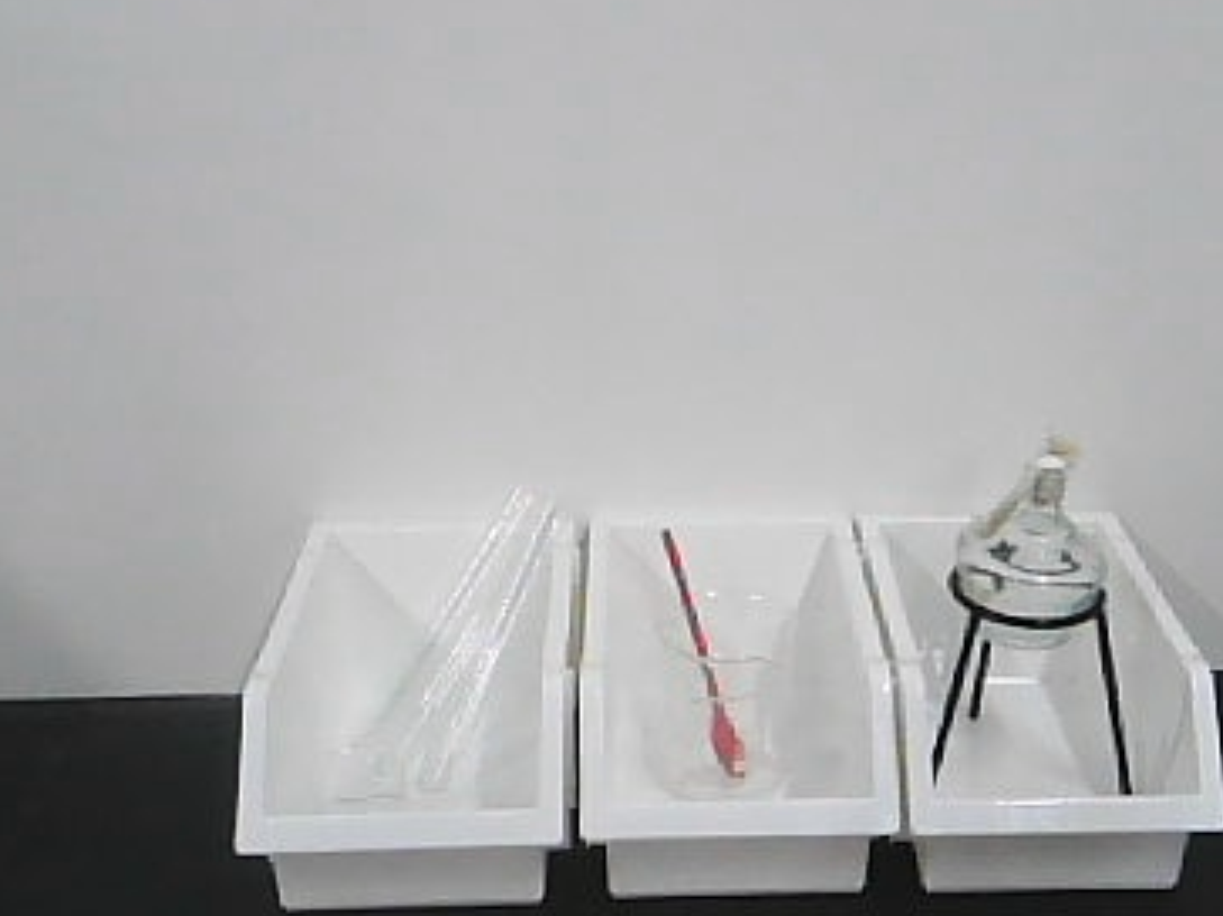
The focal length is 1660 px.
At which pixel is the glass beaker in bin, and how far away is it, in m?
(719, 708), 0.923 m
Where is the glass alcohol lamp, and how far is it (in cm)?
(1019, 594), 86.1 cm
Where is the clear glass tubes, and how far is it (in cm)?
(473, 644), 96.6 cm
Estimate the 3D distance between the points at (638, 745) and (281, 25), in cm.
43.8
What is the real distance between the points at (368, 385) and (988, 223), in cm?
35.8
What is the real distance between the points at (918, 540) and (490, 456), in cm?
25.6
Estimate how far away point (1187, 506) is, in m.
0.990
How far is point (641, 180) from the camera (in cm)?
89.9
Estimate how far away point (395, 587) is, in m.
0.973
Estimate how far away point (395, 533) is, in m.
0.963
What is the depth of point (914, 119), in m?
0.893
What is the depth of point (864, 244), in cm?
91.6
